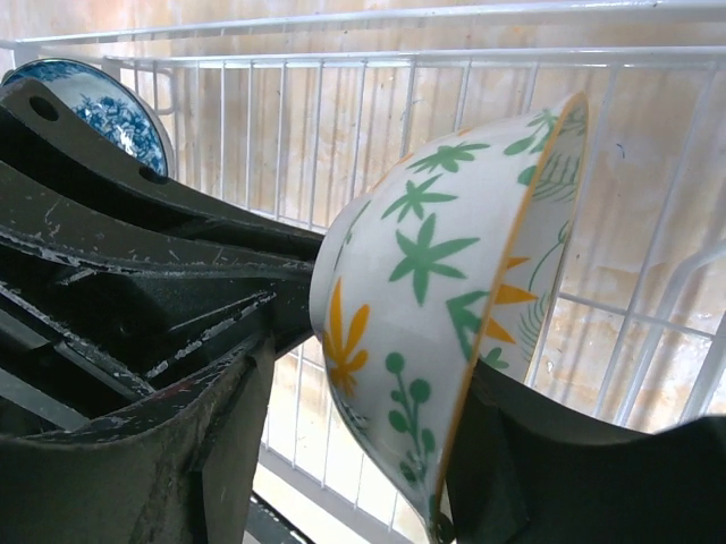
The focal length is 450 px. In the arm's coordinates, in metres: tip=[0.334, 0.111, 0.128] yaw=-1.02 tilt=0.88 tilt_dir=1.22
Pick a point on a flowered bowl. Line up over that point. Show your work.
Flowered bowl: at (437, 266)
Going straight down, the gripper lands at: (483, 276)
Offset right in the image ≈ 0.047 m (measured parallel to the ground, though from here the point appears left of the landing spot)
Offset up in the image ≈ 0.034 m
Image right, in the arm's axes = (cos(yaw), sin(yaw)) = (cos(-1.02), sin(-1.02)) = (0.523, -0.852)
Image up, in the arm's axes = (-sin(yaw), cos(yaw)) = (0.852, 0.523)
Move = offset right · image right + offset up · image up = 0.047 · (0.523, -0.852) + 0.034 · (0.852, 0.523) = (0.054, -0.022) m
Target = tip + move = (0.334, 0.111) + (0.054, -0.022) = (0.388, 0.089) m
Length of the move = √(0.054² + (-0.022)²) = 0.058 m
Lined up before the move (within 0.02 m)? 0.058 ≥ 0.02, so no
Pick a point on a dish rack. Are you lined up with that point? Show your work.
Dish rack: at (284, 130)
Going straight down, the gripper lands at: (483, 276)
Offset right in the image ≈ -0.147 m
Offset up in the image ≈ 0.082 m
Image right, in the arm's axes = (cos(yaw), sin(yaw)) = (cos(-1.02), sin(-1.02)) = (0.523, -0.852)
Image up, in the arm's axes = (-sin(yaw), cos(yaw)) = (0.852, 0.523)
Move = offset right · image right + offset up · image up = -0.147 · (0.523, -0.852) + 0.082 · (0.852, 0.523) = (-0.007, 0.168) m
Target = tip + move = (0.334, 0.111) + (-0.007, 0.168) = (0.327, 0.279) m
Length of the move = √((-0.007)² + 0.168²) = 0.168 m
Lined up (within 0.02 m)? 0.168 ≥ 0.02, so no
